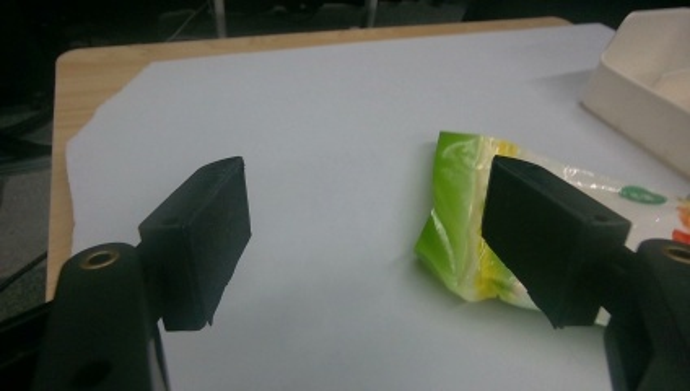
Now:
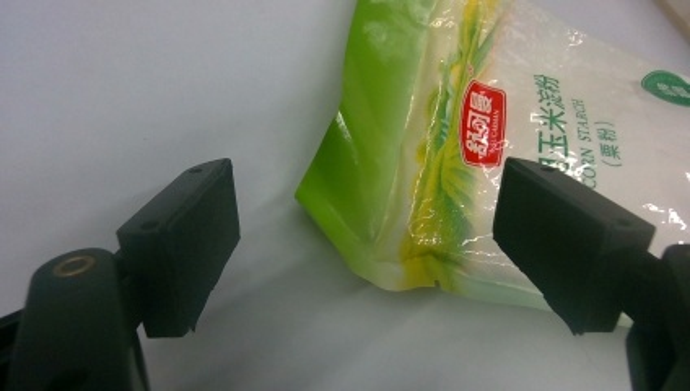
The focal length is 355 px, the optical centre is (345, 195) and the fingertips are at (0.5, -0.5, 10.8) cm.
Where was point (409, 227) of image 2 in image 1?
[478, 268]
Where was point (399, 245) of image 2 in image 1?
[473, 277]
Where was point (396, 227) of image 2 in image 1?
[473, 266]
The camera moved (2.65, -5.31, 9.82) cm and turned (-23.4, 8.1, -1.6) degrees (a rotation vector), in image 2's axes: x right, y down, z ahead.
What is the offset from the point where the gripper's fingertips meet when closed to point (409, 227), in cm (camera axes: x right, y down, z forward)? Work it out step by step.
Same point in image 1: (478, 268)
Lens distortion: small
Without the rotation = (478, 268) rotated by (23.4, -8.1, 1.6) degrees = (423, 124)
Disparity in y = 124 - 227 = -103 px
Pixels from centre = 124 - 195 = -71 px
Depth = (focal length × move down - pixels from centre × move ahead) / disparity = (355 × (-5.31) - (-71) × 9.82) / (-103) = (-1885.05 - (-697.22)) / (-103) = -1187.83 / (-103) = 11.5 cm
Right of the camera = (x - centre x) × depth / focal length = (409 - 345) × 11.5 / 355 = 2.1 cm
Down from the camera = (y - centre y) × depth / focal length = (227 - 195) × 11.5 / 355 = 1.0 cm
Offset = (right, down, depth) - fingertips = (2.1, 1.0, 11.5) - (0.5, -0.5, 10.8) = (1.6, 1.5, 0.7) cm
Is that point where the fingertips would close? maybe
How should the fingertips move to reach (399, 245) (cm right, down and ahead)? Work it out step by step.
Same point in image 1: (473, 277)
Lens distortion: small
Without the rotation = (473, 277) rotated by (23.4, -8.1, 1.6) degrees = (417, 132)
Disparity in y = 132 - 245 = -113 px
Pixels from centre = 132 - 195 = -63 px
Depth = (focal length × move down - pixels from centre × move ahead) / disparity = (355 × (-5.31) - (-63) × 9.82) / (-113) = (-1885.05 - (-618.66)) / (-113) = -1266.39 / (-113) = 11.2 cm
Right of the camera = (x - centre x) × depth / focal length = (399 - 345) × 11.2 / 355 = 1.7 cm
Down from the camera = (y - centre y) × depth / focal length = (245 - 195) × 11.2 / 355 = 1.6 cm
Offset = (right, down, depth) - fingertips = (1.7, 1.6, 11.2) - (0.5, -0.5, 10.8) = (1.2, 2.1, 0.4) cm
Is that point where the fingertips would close? no
